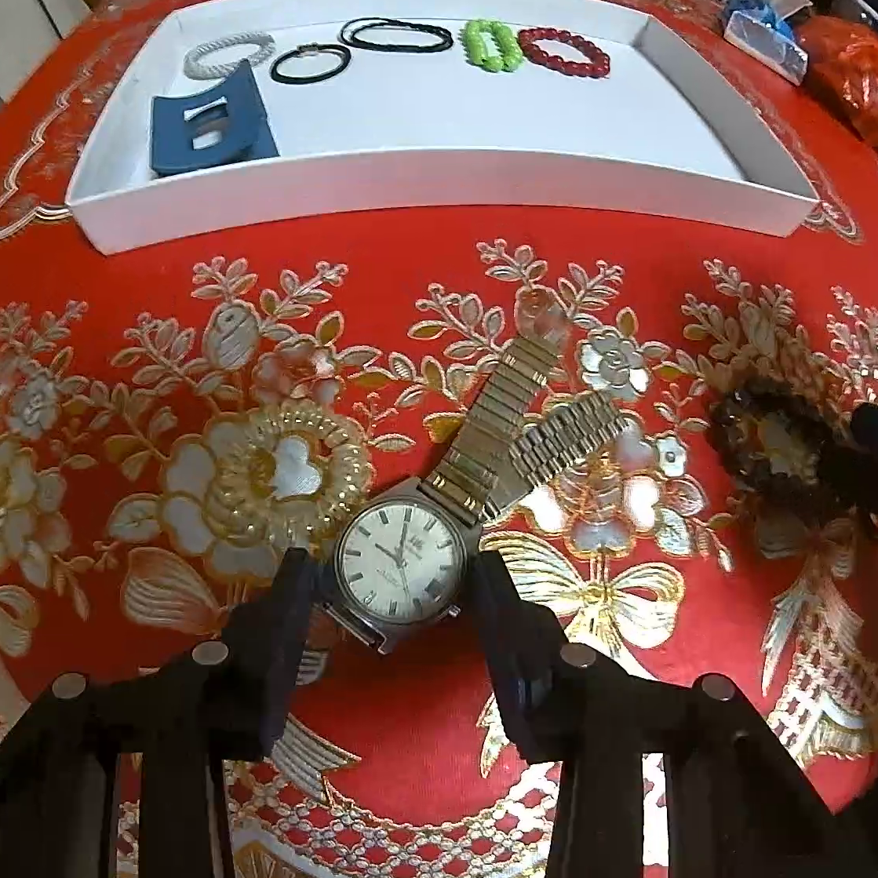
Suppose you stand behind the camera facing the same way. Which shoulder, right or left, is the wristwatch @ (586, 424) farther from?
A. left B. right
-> A. left
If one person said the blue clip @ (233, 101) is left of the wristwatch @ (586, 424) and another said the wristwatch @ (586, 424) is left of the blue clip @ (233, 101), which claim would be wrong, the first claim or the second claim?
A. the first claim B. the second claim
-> B. the second claim
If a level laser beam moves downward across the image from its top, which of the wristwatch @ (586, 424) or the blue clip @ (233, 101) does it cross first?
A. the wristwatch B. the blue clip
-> B. the blue clip
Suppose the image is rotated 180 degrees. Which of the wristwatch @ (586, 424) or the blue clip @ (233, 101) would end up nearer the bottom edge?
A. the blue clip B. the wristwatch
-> A. the blue clip
